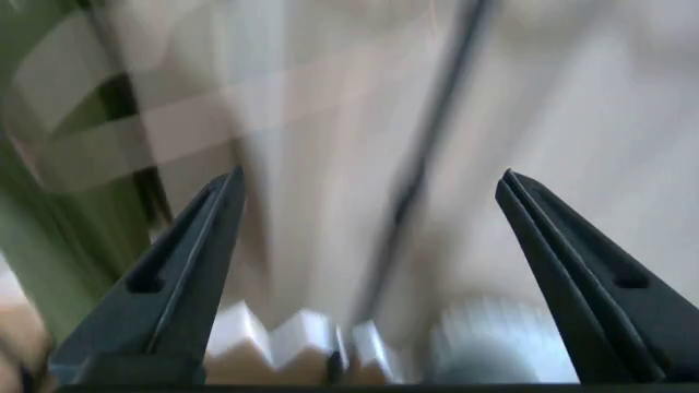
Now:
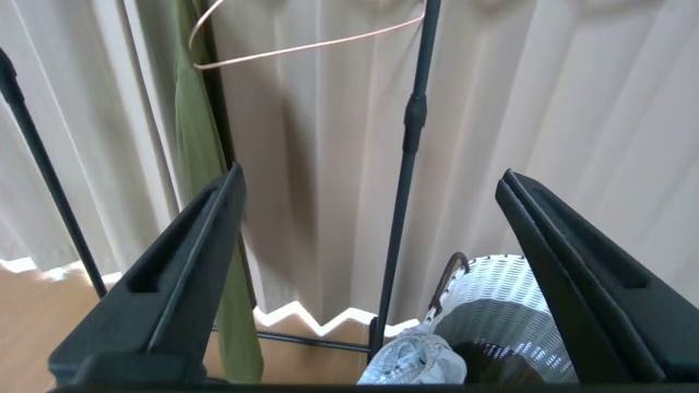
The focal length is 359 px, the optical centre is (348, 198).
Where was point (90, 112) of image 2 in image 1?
out of view
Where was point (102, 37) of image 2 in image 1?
out of view
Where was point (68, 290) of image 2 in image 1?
out of view
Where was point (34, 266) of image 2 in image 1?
out of view
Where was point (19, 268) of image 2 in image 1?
out of view
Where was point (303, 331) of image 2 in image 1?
[255, 352]
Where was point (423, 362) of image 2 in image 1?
out of view
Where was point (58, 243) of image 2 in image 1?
out of view
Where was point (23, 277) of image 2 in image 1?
out of view
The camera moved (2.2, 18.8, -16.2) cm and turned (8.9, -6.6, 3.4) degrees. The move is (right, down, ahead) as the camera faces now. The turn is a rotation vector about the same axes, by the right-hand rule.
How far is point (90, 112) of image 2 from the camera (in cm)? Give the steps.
Match in image 1: out of view, so can't triangulate
Estimated depth: about 73.5 cm
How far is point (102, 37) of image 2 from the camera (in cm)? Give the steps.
Match in image 1: out of view, so can't triangulate
Estimated depth: about 65.1 cm
